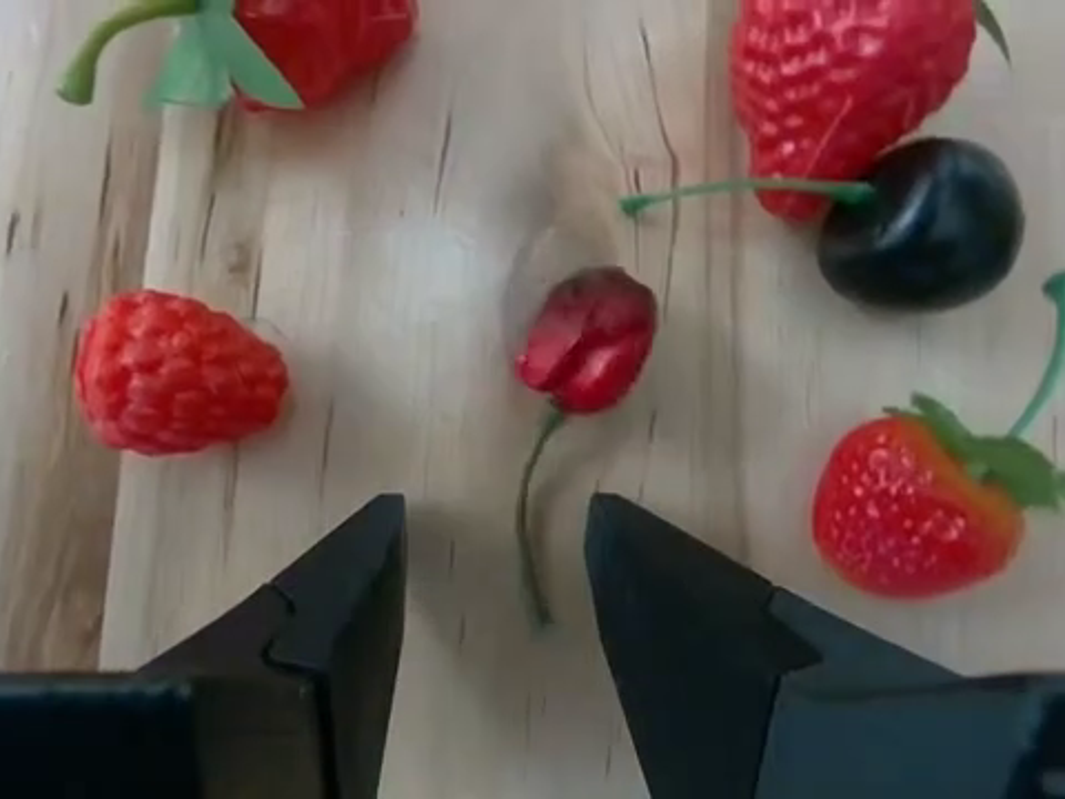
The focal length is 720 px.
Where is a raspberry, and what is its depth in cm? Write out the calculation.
Pixel: (178, 373)
Edge pixels: (76, 357), (283, 399)
Size in pixels = √((283 - 76)² + (399 - 357)²) = 211 px
True size ≈ 2.7 cm
Distance = focal length · true size / size in pixels = 720 · 2.7 / 211 = 9.2 cm
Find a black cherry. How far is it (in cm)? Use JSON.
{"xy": [919, 223], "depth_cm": 9.9}
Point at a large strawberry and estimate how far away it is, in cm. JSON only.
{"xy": [844, 78], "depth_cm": 9.6}
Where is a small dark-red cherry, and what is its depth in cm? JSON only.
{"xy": [586, 338], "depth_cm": 10.4}
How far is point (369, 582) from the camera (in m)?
0.075
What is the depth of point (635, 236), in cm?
11.7
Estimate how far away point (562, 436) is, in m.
0.113
